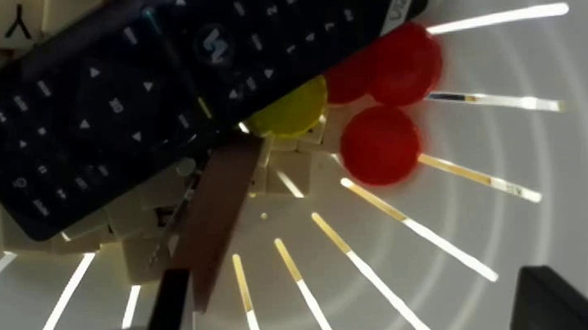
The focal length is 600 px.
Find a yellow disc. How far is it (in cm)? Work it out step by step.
Pixel: (294, 110)
Endpoints: (259, 135), (326, 95)
Apparent size = √((326 − 259)² + (135 − 95)²) = 78 px
Actual size ≈ 2.9 cm
Depth = focal length × actual size ÷ apparent size = 600 × 2.9 ÷ 78 = 22.3 cm
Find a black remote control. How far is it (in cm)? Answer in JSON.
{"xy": [108, 100], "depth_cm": 19.2}
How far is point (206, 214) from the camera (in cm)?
21.6
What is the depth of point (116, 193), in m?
0.204
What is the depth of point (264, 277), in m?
0.251
